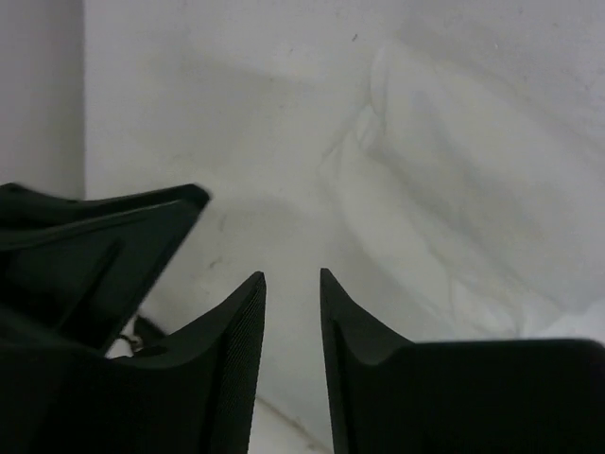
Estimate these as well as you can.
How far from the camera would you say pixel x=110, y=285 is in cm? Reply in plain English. Depth: 17.3 cm.
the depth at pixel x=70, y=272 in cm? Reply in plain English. 16.9 cm or so.
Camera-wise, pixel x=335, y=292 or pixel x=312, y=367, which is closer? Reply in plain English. Pixel x=335, y=292 is closest.
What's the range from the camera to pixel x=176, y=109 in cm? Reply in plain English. Approximately 38.0 cm.
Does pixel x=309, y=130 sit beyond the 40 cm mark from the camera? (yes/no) no
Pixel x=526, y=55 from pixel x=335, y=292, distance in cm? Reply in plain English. ~18.0 cm
